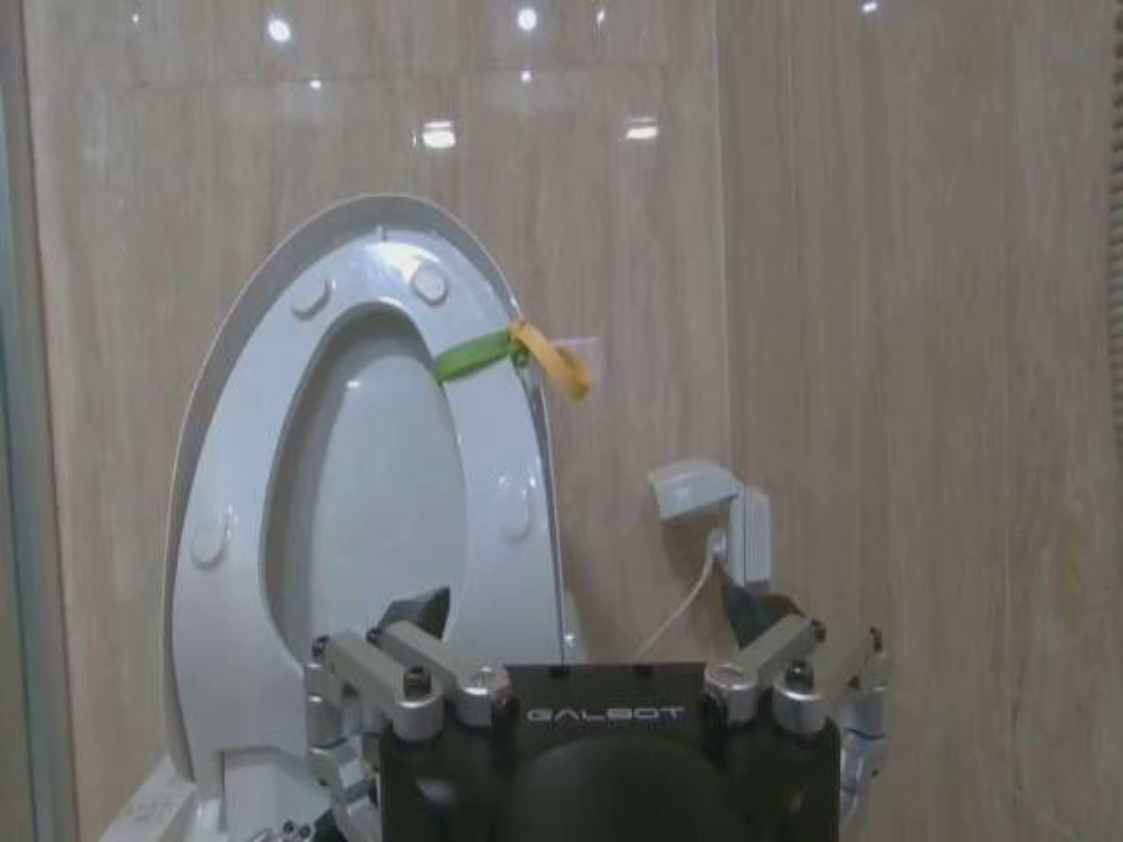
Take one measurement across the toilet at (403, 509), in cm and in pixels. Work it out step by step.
Physical size ≈ 38.5 cm
Edge pixels: (169, 531), (554, 496)
Size in the image = √((554 - 169)² + (531 - 496)²) = 387 px
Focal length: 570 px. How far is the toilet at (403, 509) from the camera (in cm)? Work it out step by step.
Distance = focal length × physical size / size in the image = 570 × 38.5 / 387 = 56.7 cm
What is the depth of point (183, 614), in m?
0.54
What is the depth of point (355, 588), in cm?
61.2
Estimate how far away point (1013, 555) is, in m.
0.36
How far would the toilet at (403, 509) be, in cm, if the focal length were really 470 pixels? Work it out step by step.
Distance = focal length × physical size / size in the image = 470 × 38.5 / 387 = 46.8 cm
